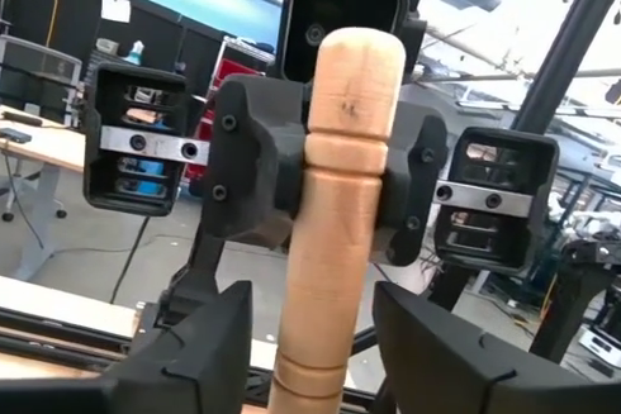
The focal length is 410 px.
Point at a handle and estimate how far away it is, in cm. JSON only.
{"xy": [332, 190], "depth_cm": 8.3}
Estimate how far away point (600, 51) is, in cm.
368.2
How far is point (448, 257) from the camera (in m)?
0.169
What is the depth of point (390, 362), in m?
0.093
